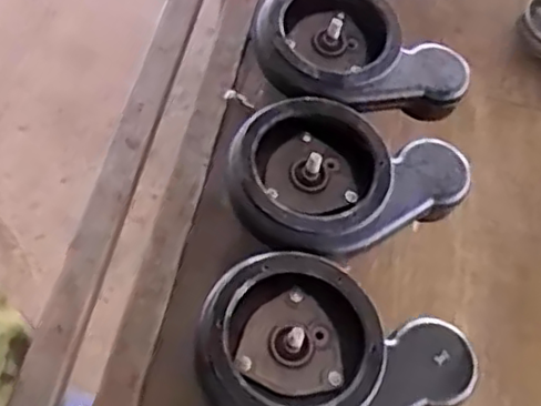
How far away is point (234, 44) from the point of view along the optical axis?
759 millimetres

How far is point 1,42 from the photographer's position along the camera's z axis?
1770 mm

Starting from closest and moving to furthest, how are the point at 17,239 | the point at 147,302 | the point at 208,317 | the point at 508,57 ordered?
the point at 208,317 → the point at 147,302 → the point at 508,57 → the point at 17,239

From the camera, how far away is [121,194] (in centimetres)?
67.1

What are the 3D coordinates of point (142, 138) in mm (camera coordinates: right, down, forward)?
(-130, -66, 707)

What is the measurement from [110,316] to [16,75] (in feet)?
2.295

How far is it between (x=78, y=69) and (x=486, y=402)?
140.4 cm

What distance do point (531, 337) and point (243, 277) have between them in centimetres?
34.2

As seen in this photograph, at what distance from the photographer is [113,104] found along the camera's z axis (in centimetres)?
170.5

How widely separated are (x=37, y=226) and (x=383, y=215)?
45.06 inches

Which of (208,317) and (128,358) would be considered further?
(128,358)

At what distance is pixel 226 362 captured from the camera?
429mm

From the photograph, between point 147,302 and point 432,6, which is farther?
point 432,6

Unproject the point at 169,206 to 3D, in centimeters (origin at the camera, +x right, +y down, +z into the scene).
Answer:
(-9.9, 0.4, 68.1)

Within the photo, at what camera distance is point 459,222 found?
2.461 ft

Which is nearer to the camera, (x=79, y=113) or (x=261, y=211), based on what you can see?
(x=261, y=211)

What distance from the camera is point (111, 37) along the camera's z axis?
1.783 metres

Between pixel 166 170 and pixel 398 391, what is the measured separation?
126.4 centimetres

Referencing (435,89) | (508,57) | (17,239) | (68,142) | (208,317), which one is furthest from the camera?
(68,142)

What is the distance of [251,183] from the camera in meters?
0.491

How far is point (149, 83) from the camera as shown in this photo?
2.402ft

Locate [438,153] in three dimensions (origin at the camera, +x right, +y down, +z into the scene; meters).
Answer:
(0.122, -0.036, 0.528)

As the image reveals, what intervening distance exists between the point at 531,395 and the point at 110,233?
1.313 ft
